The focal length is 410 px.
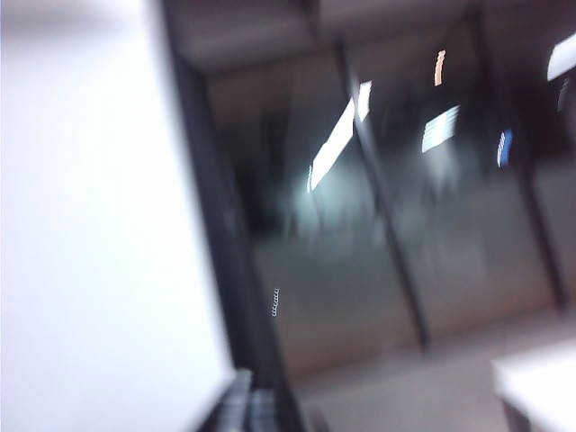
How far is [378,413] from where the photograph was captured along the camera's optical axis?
7.438 feet

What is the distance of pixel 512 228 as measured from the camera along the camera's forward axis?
2.872 meters

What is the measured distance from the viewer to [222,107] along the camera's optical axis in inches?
111.78

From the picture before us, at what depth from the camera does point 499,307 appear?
2891mm

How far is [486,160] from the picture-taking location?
287.3 cm

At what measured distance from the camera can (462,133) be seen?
9.431 feet

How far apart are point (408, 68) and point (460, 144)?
64.1cm

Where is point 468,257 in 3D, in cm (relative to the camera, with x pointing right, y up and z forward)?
(122.9, -30.3, 288.2)

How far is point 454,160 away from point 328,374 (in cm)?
174.2

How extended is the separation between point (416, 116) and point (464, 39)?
2.064 ft

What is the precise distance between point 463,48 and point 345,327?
83.28 inches

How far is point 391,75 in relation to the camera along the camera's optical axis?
2856mm

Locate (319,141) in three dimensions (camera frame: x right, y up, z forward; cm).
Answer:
(18.8, 51.2, 287.0)

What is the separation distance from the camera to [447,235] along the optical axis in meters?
2.877

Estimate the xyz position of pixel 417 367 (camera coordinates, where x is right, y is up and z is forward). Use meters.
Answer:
(0.806, -0.995, 2.673)

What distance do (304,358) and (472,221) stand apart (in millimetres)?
1518

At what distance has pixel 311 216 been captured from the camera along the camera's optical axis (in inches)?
112.90

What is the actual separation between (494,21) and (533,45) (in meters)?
0.319
